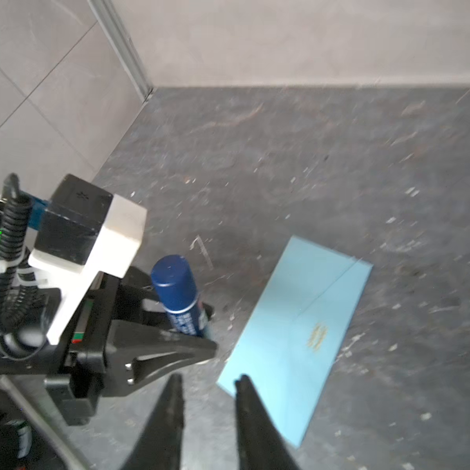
Suppose the dark blue cap located at (172,278) and the plain light blue paper envelope traded spots. Would the dark blue cap located at (172,278) then be nearer the camera than the plain light blue paper envelope?
(1) yes
(2) no
2
To touch the dark blue cap located at (172,278) and then the plain light blue paper envelope, should the gripper travel to the right or left?
(1) left
(2) right
2
If the plain light blue paper envelope is going to bump into the dark blue cap located at (172,278) by moving sideways, it has to move which way in the picture, left or right?
(1) right
(2) left
2
